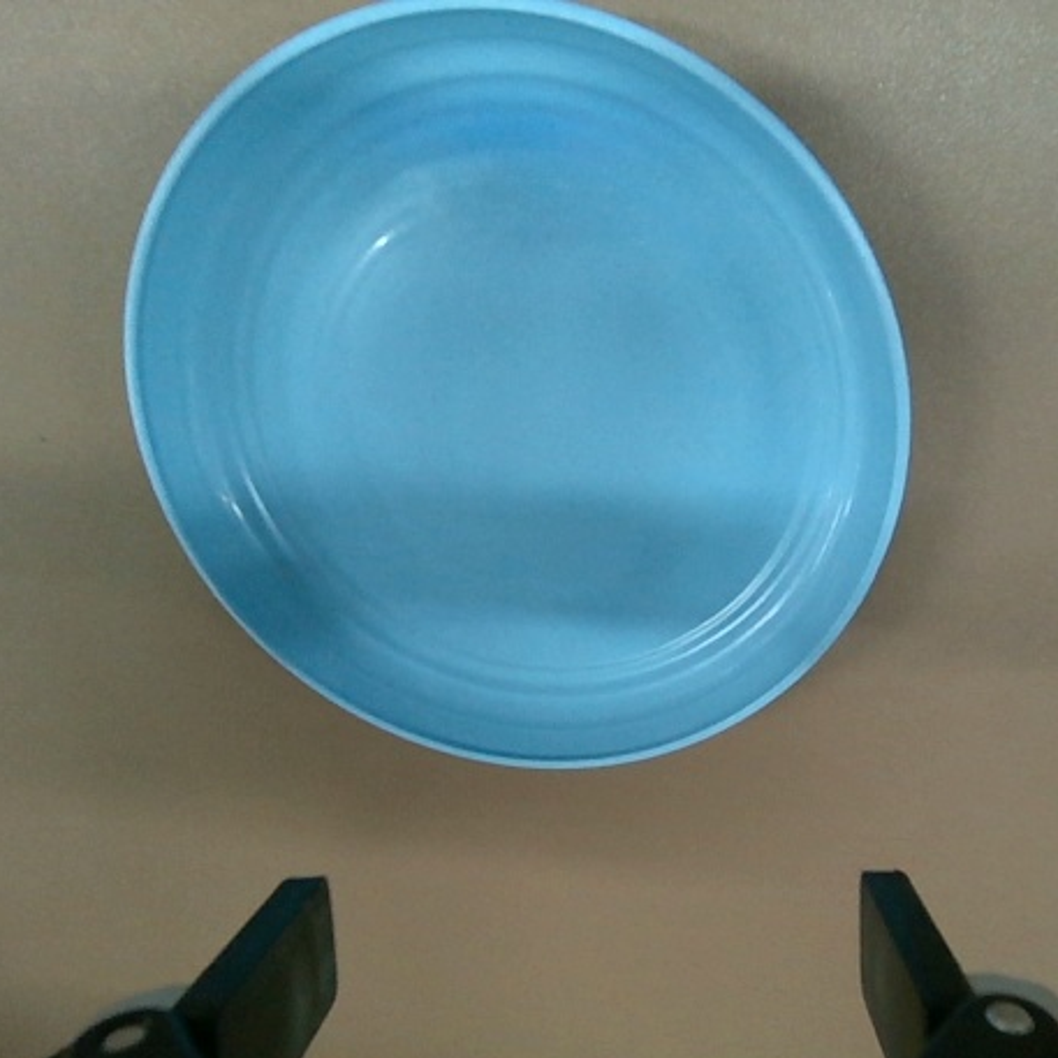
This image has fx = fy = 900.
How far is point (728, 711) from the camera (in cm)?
25.1
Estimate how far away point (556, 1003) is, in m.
0.350
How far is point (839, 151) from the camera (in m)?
0.209
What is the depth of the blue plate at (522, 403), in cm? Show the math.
Physical size ≈ 19.2 cm
Opposite edges: (128, 383), (906, 383)
Size in the image = 906 - 128 = 778 px
Distance = focal length × physical size / size in the image = 900 × 19.2 / 778 = 22.2 cm
